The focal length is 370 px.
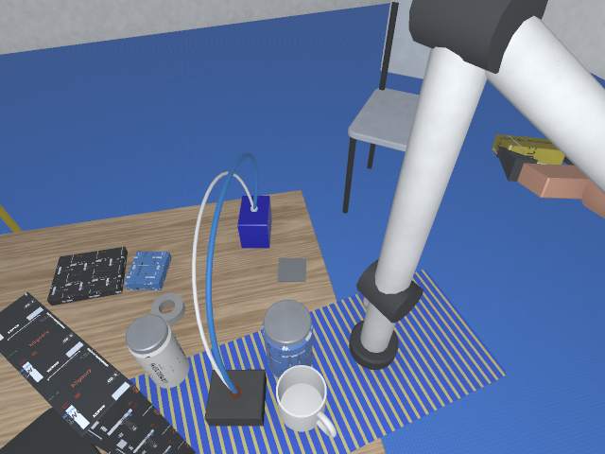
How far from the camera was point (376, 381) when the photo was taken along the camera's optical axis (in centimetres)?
66.4

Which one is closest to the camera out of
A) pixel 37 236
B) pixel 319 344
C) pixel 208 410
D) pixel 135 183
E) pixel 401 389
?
pixel 208 410

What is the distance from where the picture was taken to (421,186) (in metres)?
0.383

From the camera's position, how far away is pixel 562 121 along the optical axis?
0.981ft

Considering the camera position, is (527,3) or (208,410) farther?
(208,410)

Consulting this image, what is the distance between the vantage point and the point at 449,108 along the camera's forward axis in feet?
1.045

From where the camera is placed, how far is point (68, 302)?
775mm

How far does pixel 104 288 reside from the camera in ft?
2.549

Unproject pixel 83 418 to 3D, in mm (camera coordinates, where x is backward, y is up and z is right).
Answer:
(-339, -174, -198)

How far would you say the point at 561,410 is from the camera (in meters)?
1.218

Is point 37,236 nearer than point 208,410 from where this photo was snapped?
No

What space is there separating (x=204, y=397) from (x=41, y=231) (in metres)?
0.612

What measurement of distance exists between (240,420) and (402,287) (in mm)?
334

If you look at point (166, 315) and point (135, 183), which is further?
point (135, 183)

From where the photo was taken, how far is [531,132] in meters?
2.299

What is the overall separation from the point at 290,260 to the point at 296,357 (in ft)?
0.935

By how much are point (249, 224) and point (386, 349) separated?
1.239ft

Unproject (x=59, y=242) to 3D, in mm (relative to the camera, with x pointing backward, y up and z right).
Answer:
(-890, -37, -579)

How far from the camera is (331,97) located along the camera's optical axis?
2.605m

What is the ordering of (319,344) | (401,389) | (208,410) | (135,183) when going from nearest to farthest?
(208,410) < (401,389) < (319,344) < (135,183)

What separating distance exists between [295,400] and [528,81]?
0.570m

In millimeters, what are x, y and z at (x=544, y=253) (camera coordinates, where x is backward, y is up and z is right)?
(-1660, -115, 1073)

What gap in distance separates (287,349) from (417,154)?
355 millimetres
